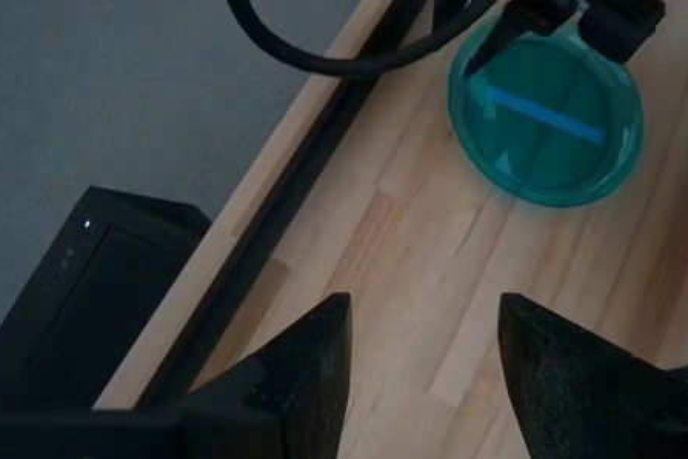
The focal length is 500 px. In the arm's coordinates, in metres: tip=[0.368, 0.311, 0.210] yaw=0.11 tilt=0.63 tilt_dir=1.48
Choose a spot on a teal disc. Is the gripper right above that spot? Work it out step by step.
Teal disc: at (547, 114)
Going straight down, the gripper lands at: (357, 353)
Offset right in the image ≈ 0.143 m
Offset up in the image ≈ 0.178 m
Image right, in the arm's axes = (cos(yaw), sin(yaw)) = (cos(0.11), sin(0.11)) = (0.994, 0.110)
Image up, in the arm's axes = (-sin(yaw), cos(yaw)) = (-0.110, 0.994)
Move = offset right * image right + offset up * image up = 0.143 * (0.994, 0.110) + 0.178 * (-0.110, 0.994) = (0.123, 0.193) m
Target = tip + move = (0.368, 0.311) + (0.123, 0.193) = (0.491, 0.504) m
Distance to move = sqrt(0.123^2 + 0.193^2) = 0.229 m
Lined up (within 0.02 m)? 0.229 >= 0.02, so no
